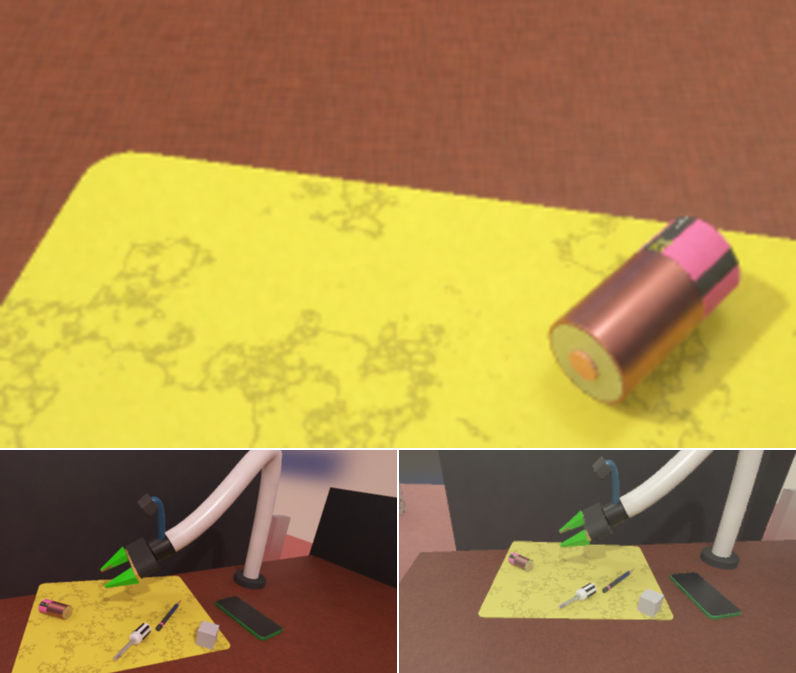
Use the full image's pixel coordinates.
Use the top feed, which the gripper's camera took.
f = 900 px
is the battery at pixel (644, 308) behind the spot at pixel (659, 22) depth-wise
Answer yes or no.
no
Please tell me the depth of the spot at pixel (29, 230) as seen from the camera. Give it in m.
Estimated at 0.274 meters.
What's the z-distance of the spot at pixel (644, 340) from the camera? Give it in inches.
It's 8.4 inches away.
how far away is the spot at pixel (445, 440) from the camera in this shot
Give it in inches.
Approximately 8.8 inches.
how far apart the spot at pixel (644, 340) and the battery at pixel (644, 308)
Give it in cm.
Around 0.8 centimeters.
